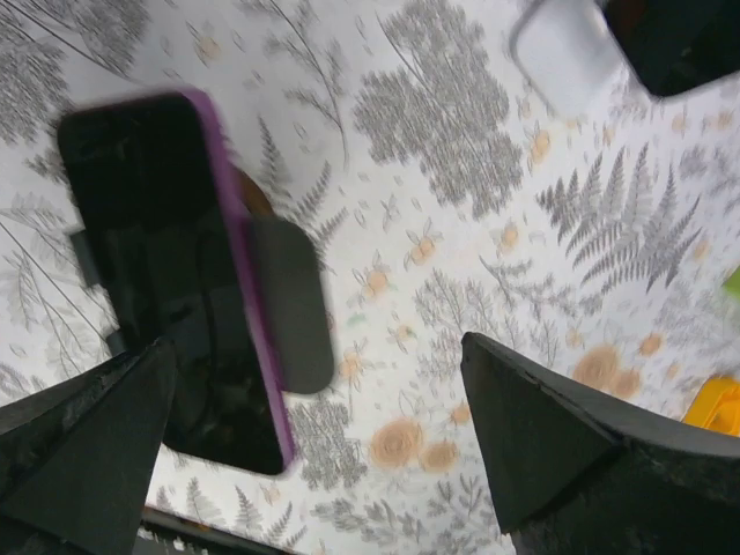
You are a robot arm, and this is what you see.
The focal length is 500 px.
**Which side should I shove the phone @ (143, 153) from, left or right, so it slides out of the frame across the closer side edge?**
right

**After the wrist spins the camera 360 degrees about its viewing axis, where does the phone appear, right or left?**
left

